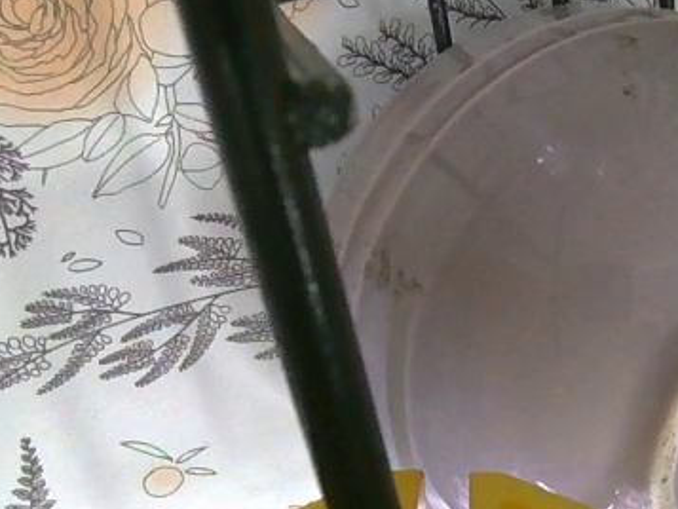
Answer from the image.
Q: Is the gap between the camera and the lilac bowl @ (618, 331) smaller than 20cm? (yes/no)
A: Yes.
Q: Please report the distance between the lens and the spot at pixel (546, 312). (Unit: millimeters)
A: Close to 99mm.
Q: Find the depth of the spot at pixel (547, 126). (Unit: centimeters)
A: It's about 10.5cm away.
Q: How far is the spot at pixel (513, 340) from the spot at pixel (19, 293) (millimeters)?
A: Best guess: 102mm.
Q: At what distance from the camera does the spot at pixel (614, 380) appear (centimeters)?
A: Looks like 9.5cm.
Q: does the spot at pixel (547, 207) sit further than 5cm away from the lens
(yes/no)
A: Yes.
